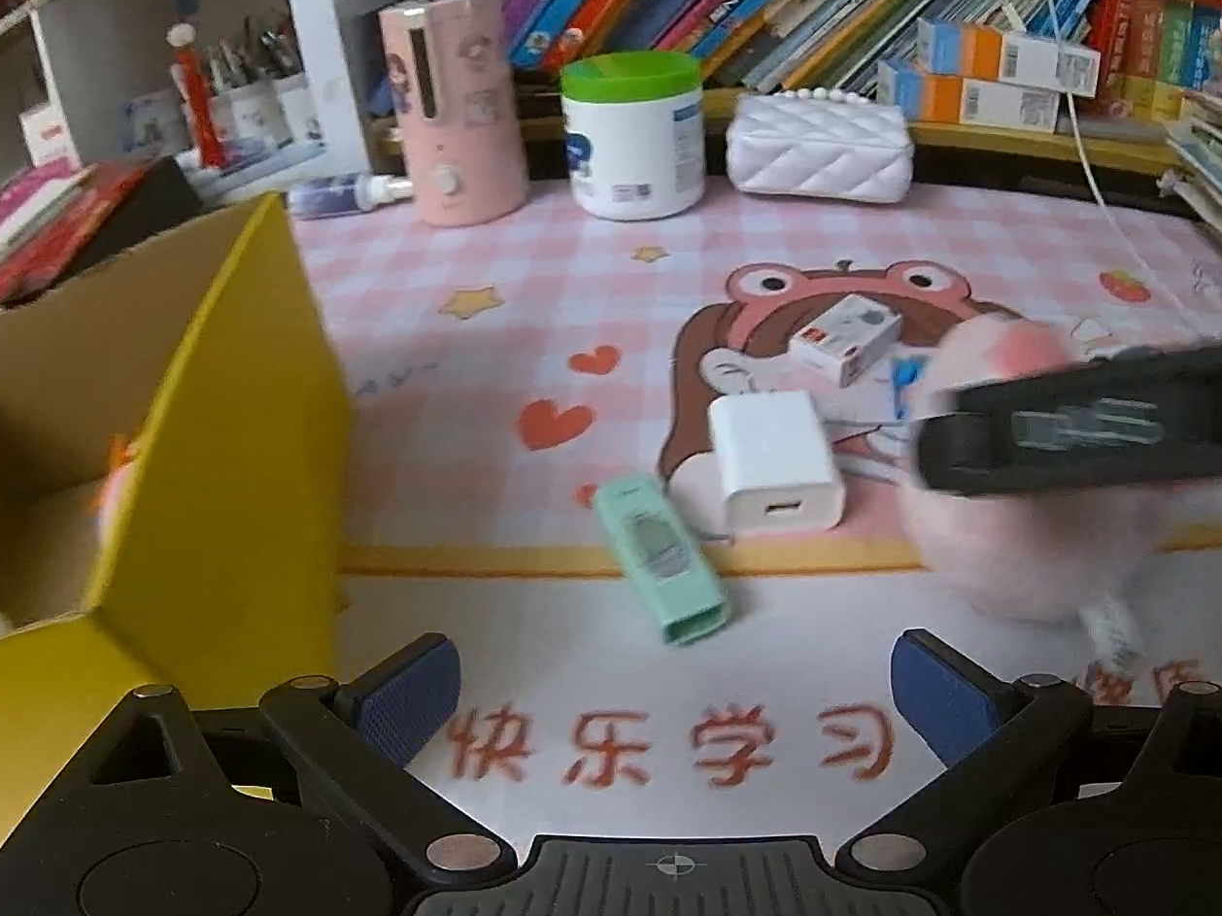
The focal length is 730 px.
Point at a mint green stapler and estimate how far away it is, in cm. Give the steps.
Pixel: (665, 559)
Endpoints: (627, 577), (695, 536)
Apparent span = sqrt((695 - 627)^2 + (577 - 536)^2) = 79 px
Real span: about 2.7 cm
Depth = focal length * real span / apparent span = 730 * 2.7 / 79 = 24.9 cm
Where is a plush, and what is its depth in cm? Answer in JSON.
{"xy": [1054, 554], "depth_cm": 17.1}
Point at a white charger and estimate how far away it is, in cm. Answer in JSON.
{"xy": [778, 464], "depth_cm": 26.3}
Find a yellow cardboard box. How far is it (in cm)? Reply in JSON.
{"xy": [220, 475], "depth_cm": 17.4}
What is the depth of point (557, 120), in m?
0.531
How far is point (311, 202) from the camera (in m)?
0.515
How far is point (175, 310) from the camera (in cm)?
26.8
